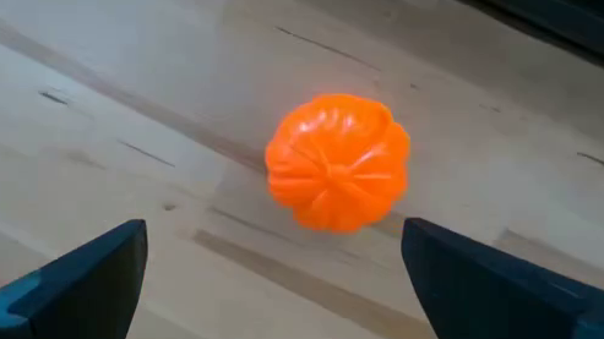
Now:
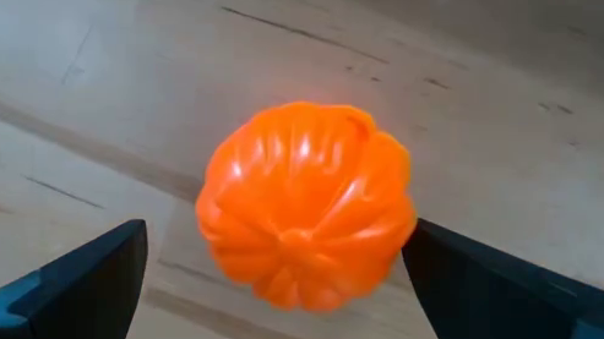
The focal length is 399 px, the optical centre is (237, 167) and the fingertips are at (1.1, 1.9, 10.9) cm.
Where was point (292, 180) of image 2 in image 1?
[341, 136]
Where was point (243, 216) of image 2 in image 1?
[306, 153]
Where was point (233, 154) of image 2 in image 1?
[302, 118]
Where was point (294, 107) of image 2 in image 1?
[341, 96]
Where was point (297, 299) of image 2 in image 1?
[328, 218]
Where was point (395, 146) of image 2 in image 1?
[402, 131]
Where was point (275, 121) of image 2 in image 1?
[330, 102]
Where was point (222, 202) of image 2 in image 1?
[293, 145]
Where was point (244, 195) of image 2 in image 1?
[309, 141]
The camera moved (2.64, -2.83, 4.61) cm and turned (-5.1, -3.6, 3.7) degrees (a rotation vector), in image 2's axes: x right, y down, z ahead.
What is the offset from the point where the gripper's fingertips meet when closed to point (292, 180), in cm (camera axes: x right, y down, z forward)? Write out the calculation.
Same point in image 1: (341, 136)
Lens distortion: small
With the camera's turn undone = (341, 136) rotated by (5.1, 3.6, -3.7) degrees = (366, 91)
Shift in y = 91 - 180 = -89 px
Pixels from centre = 91 - 167 = -76 px
Depth = (focal length * move down - pixels from centre * move ahead) / shift = (399 * (-2.83) - (-76) * 4.61) / (-89) = (-1129.17 - (-350.36)) / (-89) = -778.81 / (-89) = 8.8 cm
Right of the camera = (x - centre x) * depth / focal length = (292 - 237) * 8.8 / 399 = 1.2 cm
Down from the camera = (y - centre y) * depth / focal length = (180 - 167) * 8.8 / 399 = 0.3 cm
From the fingertips = (right, down, depth) - fingertips = (1.2, 0.3, 8.8) - (1.1, 1.9, 10.9) = (0.1, -1.6, -2.1) cm
Between the fingers? no
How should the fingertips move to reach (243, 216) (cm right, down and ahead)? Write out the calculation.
Same point in image 1: (306, 153)
Lens distortion: small
With the camera's turn undone = (306, 153) rotated by (5.1, 3.6, -3.7) degrees = (331, 111)
Shift in y = 111 - 216 = -105 px
Pixels from centre = 111 - 167 = -56 px
Depth = (focal length * move down - pixels from centre * move ahead) / shift = (399 * (-2.83) - (-56) * 4.61) / (-105) = (-1129.17 - (-258.16)) / (-105) = -871.01 / (-105) = 8.3 cm
Right of the camera = (x - centre x) * depth / focal length = (243 - 237) * 8.3 / 399 = 0.1 cm
Down from the camera = (y - centre y) * depth / focal length = (216 - 167) * 8.3 / 399 = 1.0 cm
From the fingertips = (right, down, depth) - fingertips = (0.1, 1.0, 8.3) - (1.1, 1.9, 10.9) = (-1.0, -0.9, -2.6) cm
Between the fingers? maybe
